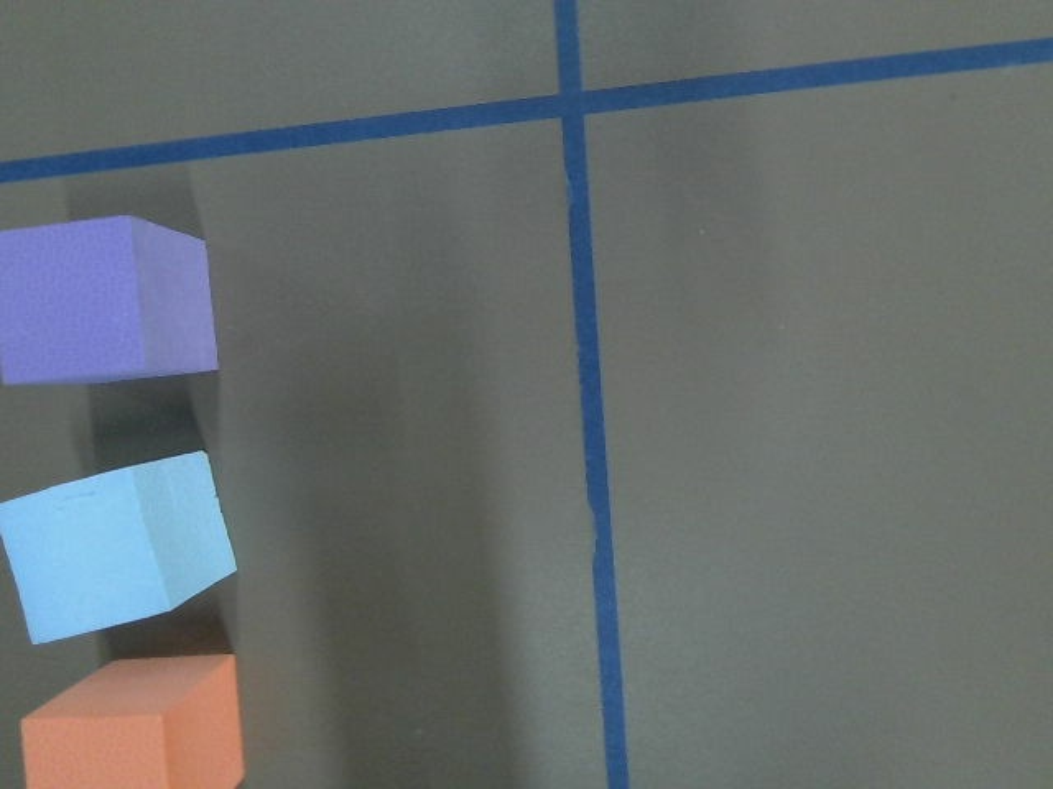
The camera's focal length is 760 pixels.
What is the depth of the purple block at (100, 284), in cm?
29.8
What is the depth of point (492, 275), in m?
0.346
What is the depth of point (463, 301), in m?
0.348
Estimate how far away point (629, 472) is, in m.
0.346
